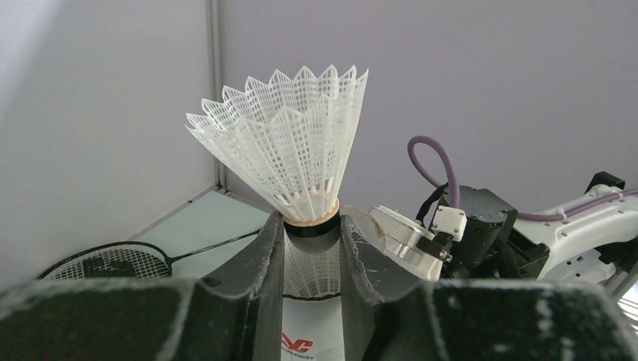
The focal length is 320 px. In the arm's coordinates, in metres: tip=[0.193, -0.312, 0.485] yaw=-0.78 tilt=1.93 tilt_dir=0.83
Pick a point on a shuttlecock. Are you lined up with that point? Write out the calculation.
Shuttlecock: at (280, 128)
Where the gripper would land if lowered vertically: (315, 219)
Gap right in the picture: about -0.018 m
Gap up in the picture: about -0.015 m (measured parallel to the ground, though from here the point appears above the landing spot)
Picture right, in the arm's axes = (cos(yaw), sin(yaw)) = (cos(-0.78), sin(-0.78)) = (0.711, -0.703)
Picture up, in the arm's axes = (-sin(yaw), cos(yaw)) = (0.703, 0.711)
Move = gap right * picture right + gap up * picture up = -0.018 * (0.711, -0.703) + (-0.015) * (0.703, 0.711) = (-0.023, 0.002) m
Goal = tip + move = (0.193, -0.312) + (-0.023, 0.002) = (0.170, -0.310) m
Length of the move = sqrt((-0.023)^2 + 0.002^2) = 0.023 m
Lined up (within 0.02 m)? 0.023 >= 0.02, so no
